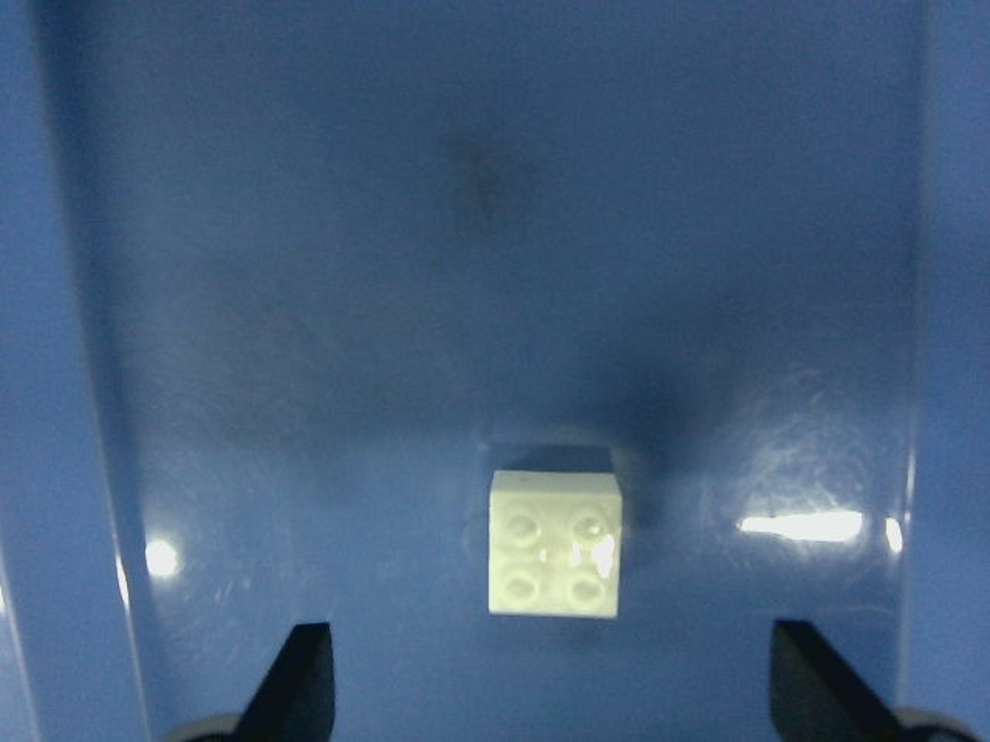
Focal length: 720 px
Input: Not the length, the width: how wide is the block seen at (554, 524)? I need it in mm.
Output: 34mm.
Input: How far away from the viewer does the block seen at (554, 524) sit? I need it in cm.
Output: 19.1cm.
